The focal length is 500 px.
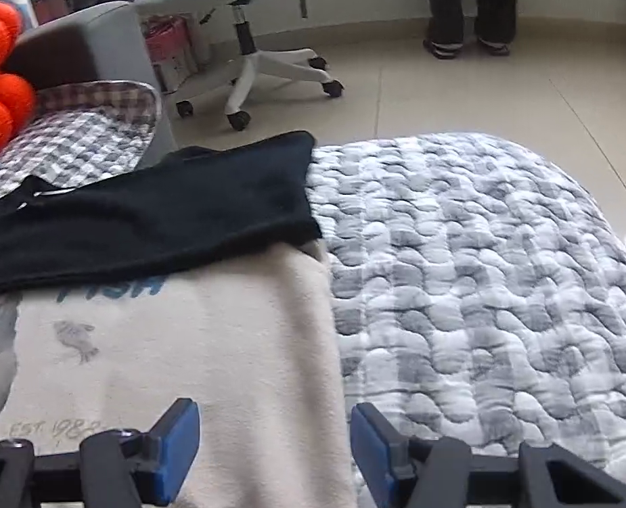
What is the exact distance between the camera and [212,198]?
1.128 feet

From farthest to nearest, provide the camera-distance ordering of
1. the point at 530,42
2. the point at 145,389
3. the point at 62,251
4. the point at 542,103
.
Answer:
1. the point at 530,42
2. the point at 542,103
3. the point at 62,251
4. the point at 145,389

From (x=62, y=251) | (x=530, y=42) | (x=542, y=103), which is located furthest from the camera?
(x=530, y=42)

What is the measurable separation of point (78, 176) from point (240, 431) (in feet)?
1.798

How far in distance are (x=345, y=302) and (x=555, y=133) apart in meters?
1.245

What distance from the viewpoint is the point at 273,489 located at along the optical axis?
6.75 inches

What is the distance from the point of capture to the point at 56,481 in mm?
76

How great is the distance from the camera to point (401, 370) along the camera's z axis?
21.4 centimetres

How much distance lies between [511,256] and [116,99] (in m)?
0.688

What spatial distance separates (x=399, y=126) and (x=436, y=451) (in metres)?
1.383

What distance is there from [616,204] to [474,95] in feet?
2.206

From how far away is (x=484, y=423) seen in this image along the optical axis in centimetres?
18.9

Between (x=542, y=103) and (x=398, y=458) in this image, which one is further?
(x=542, y=103)

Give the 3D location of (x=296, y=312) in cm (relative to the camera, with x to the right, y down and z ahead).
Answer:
(-0.8, 2.8, 24.3)

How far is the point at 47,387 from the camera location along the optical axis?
0.781 feet

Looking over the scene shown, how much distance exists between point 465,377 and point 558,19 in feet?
7.387

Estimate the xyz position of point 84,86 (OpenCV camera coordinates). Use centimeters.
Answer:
(-37.4, -28.6, 74.8)

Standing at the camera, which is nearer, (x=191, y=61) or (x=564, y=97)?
(x=564, y=97)

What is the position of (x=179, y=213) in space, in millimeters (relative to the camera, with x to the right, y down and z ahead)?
(-91, -29, 339)

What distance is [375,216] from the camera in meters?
0.310

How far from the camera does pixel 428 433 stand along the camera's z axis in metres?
0.189

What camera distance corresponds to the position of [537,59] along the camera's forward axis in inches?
67.60

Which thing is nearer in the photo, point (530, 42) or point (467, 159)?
point (467, 159)
